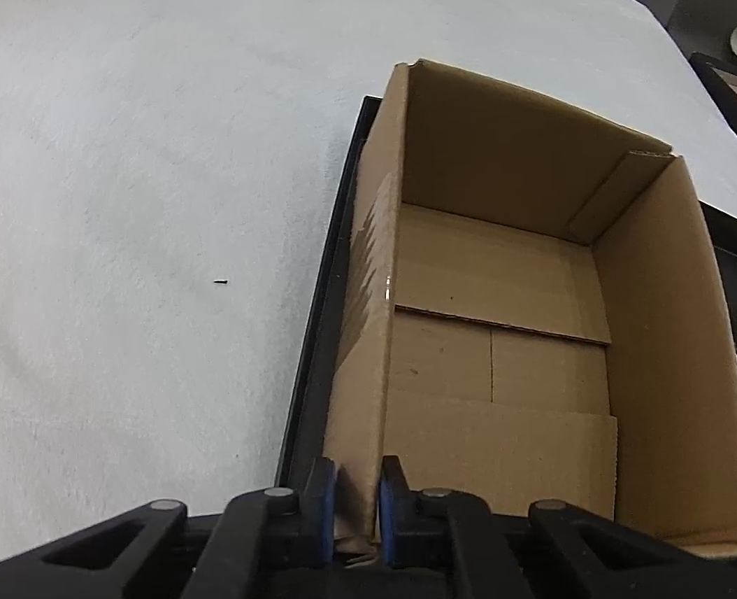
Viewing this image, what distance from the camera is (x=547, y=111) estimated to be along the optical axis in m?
0.227

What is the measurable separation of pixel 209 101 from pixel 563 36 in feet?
1.278

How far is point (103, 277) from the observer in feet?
0.856

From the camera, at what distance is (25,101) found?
32.5 centimetres

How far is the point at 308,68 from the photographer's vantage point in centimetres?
38.2

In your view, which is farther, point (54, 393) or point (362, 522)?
point (54, 393)

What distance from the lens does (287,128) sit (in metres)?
0.341

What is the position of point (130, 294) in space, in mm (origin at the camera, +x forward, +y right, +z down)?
(258, -126, -5)

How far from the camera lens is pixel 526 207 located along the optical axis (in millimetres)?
282

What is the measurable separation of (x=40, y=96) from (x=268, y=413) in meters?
0.315

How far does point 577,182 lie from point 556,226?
36mm

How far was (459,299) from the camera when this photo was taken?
0.878 ft

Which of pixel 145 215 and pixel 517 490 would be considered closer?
pixel 517 490

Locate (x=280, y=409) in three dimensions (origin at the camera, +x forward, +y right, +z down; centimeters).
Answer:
(24.3, -4.2, 5.2)

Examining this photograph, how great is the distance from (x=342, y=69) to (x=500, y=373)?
271mm

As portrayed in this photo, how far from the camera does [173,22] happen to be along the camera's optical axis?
1.301 feet

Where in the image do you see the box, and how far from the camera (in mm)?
(532, 325), 268 mm

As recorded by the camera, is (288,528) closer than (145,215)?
Yes
